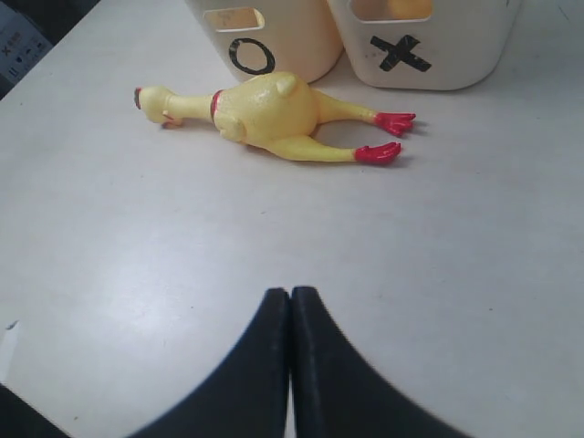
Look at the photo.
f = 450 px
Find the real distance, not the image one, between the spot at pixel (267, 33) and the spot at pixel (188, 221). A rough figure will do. 9 inches
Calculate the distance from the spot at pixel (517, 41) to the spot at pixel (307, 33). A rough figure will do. 9 inches
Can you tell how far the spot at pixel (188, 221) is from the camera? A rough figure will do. 20 inches
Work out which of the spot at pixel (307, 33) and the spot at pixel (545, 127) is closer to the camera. The spot at pixel (545, 127)
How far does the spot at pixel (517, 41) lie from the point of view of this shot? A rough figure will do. 19 inches
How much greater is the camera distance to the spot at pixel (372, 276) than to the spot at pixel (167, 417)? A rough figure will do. 12 inches
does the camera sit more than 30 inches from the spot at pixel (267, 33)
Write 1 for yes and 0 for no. 0
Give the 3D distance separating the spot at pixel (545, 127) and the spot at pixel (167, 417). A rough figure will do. 17 inches
